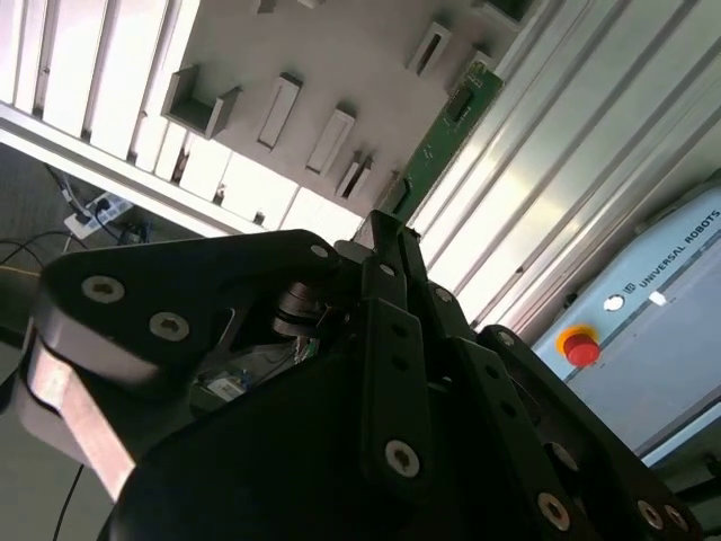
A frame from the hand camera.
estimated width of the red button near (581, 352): 0.028 meters
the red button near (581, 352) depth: 0.395 meters
